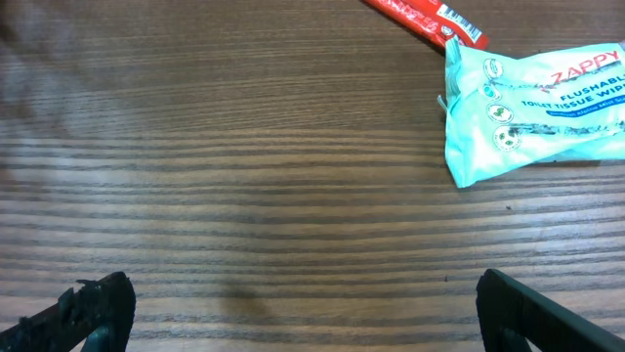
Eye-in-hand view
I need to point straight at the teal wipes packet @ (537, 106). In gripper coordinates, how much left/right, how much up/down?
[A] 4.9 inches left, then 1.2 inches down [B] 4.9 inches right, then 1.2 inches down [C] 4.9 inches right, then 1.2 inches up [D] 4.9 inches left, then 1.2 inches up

C

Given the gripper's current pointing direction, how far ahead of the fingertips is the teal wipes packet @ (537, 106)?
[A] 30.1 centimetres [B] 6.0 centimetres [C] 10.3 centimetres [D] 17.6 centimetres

C

